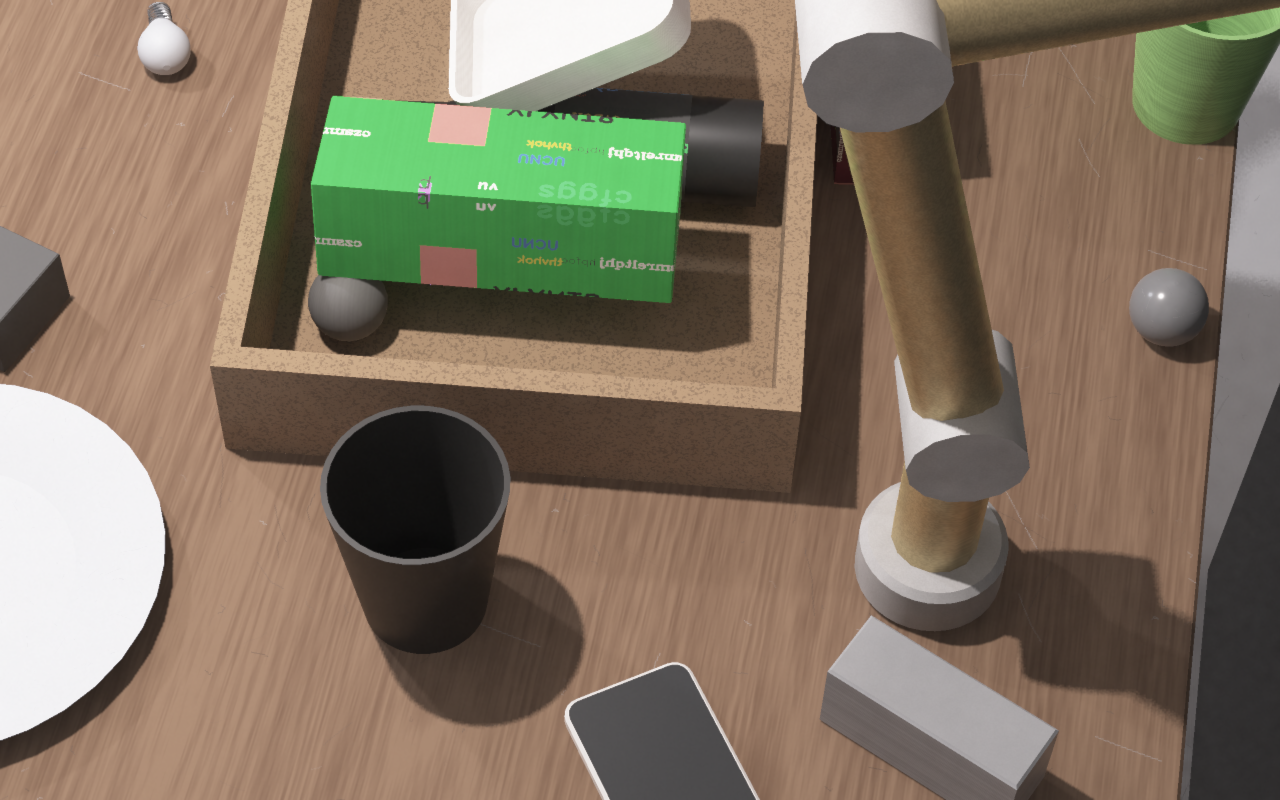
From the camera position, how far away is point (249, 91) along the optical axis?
1536 mm

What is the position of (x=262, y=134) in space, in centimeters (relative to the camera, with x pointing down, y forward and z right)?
(-14.4, 141.9, -20.4)

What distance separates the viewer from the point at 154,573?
132.6 centimetres

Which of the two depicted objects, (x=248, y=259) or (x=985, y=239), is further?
(x=985, y=239)

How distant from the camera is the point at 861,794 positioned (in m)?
1.28

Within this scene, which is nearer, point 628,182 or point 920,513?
point 920,513

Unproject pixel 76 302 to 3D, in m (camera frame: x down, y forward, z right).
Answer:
(-0.054, 1.445, -0.310)

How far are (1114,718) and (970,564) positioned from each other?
0.10 metres

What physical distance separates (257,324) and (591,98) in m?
0.23

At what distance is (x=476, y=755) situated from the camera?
129.1cm

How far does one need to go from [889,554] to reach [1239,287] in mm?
1254

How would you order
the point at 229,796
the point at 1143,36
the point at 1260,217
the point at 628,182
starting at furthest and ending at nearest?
the point at 1260,217 > the point at 1143,36 > the point at 628,182 > the point at 229,796

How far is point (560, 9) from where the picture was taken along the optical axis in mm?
1471

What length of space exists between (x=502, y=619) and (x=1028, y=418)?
30.8 centimetres

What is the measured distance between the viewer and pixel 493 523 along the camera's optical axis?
124.0 centimetres

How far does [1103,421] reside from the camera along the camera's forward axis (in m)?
1.41

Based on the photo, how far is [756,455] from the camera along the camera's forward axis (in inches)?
53.43
